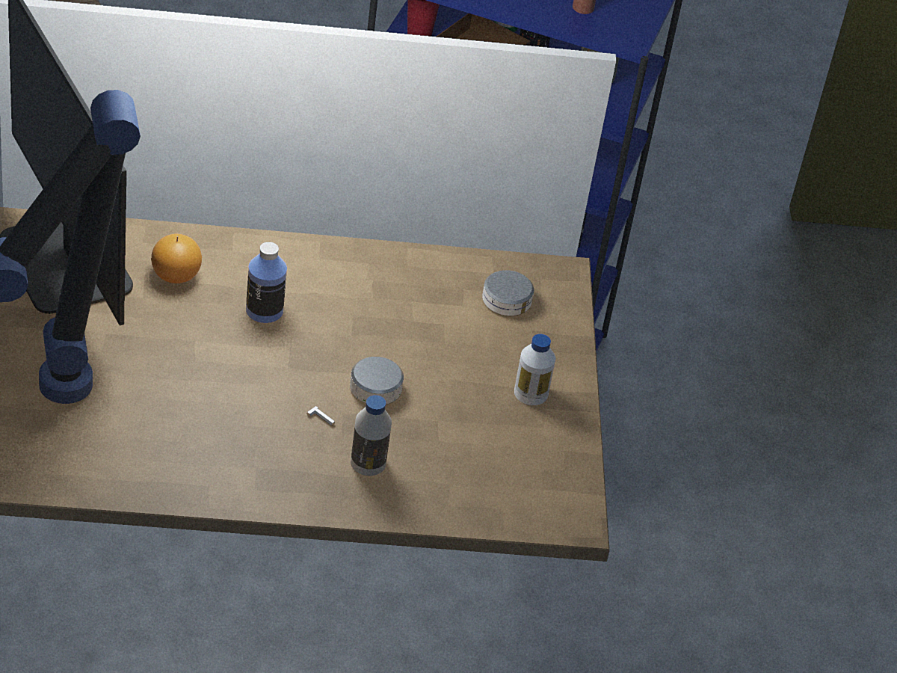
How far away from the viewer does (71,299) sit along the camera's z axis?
3.318 metres

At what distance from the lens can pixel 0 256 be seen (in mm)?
3116

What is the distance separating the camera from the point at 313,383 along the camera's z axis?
11.614 ft

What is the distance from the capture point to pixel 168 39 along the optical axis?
3766mm

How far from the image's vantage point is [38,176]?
368.2cm

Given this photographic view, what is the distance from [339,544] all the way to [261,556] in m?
0.166

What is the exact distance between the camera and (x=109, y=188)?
10.437 feet

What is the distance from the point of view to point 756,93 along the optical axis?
5.861 metres

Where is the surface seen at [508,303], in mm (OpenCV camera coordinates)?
(101, -56, 3685)

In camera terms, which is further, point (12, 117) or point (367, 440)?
point (12, 117)

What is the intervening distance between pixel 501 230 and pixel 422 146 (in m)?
0.247

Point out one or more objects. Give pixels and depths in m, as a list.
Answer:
- hex key (321,415): 3.482 m

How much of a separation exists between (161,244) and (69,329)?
0.329 meters

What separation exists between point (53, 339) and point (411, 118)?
0.839m

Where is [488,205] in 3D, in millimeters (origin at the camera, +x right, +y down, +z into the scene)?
(73, -241, 4022)

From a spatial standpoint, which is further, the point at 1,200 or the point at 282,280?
the point at 1,200

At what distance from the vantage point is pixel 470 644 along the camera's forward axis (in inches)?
173.15

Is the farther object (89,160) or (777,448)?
(777,448)
